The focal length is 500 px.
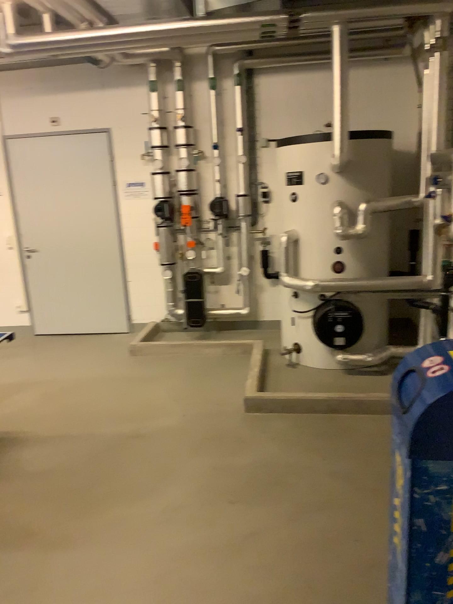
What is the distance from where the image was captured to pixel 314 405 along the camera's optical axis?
3.56 metres

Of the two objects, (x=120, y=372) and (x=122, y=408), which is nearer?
(x=122, y=408)

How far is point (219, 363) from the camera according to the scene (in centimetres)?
467

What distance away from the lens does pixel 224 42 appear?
3889 millimetres

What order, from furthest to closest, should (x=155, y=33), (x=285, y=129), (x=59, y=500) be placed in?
1. (x=285, y=129)
2. (x=155, y=33)
3. (x=59, y=500)

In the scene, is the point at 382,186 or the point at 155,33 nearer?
the point at 155,33

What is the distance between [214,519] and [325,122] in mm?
2882

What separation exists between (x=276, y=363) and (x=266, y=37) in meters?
2.63

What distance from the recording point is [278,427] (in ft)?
11.1

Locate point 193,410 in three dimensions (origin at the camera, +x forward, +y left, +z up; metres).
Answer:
(3.73, 0.24, -0.85)

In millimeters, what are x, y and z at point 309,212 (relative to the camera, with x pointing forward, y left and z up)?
(4172, -694, 689)

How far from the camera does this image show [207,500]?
2664mm

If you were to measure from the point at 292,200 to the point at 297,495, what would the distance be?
2.41 metres

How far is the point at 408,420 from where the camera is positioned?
1.55m

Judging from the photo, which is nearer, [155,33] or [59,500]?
[59,500]

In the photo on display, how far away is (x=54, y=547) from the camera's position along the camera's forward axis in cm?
238

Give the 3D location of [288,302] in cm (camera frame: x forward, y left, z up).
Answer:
(452, -56, -6)

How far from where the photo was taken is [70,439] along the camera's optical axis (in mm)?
3385

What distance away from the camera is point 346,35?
12.0ft

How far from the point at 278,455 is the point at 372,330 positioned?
1725 mm

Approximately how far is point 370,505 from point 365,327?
2.01 metres

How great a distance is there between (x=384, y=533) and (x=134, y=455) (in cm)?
153

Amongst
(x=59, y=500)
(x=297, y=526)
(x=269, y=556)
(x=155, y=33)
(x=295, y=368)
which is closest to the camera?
(x=269, y=556)
